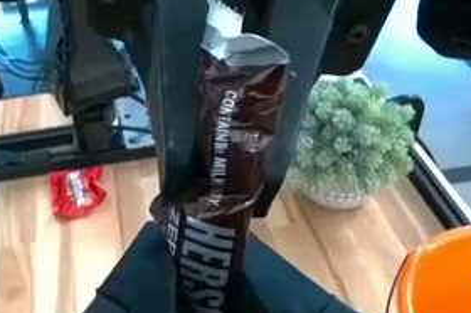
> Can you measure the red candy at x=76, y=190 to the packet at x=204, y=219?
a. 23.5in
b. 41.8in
a
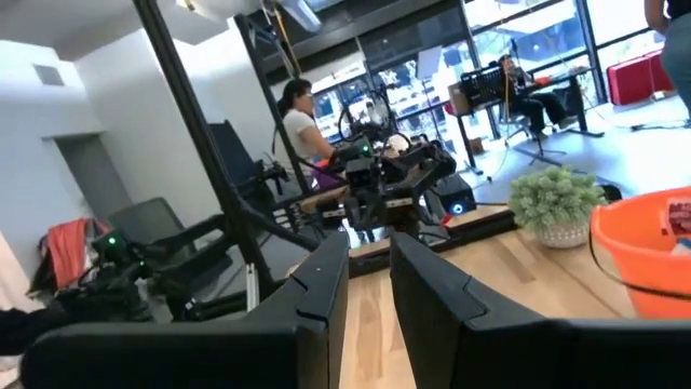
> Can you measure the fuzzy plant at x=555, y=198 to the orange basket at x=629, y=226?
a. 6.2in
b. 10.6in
a
